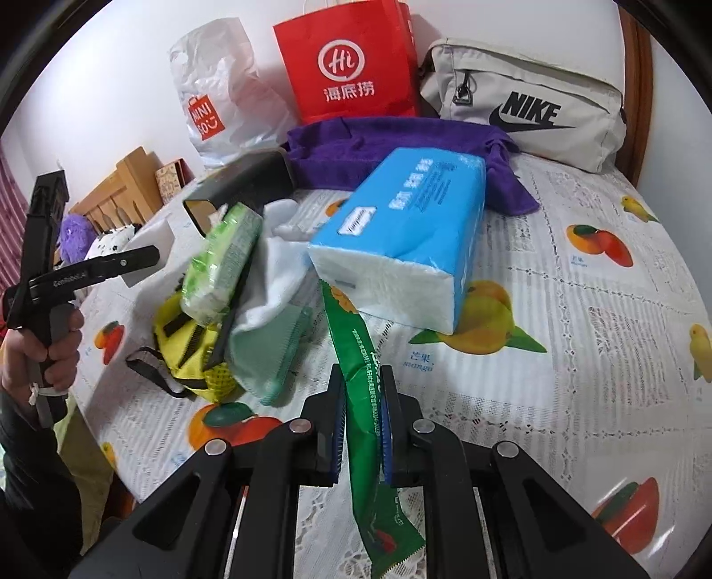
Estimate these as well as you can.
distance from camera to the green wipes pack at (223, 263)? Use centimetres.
~14.7 centimetres

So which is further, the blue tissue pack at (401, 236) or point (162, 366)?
point (162, 366)

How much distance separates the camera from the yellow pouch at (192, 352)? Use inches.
~6.4 inches

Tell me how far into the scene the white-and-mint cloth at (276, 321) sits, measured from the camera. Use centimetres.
~15.5 centimetres

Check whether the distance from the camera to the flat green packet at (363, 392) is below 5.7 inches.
yes

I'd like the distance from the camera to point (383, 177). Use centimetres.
~19.1 centimetres

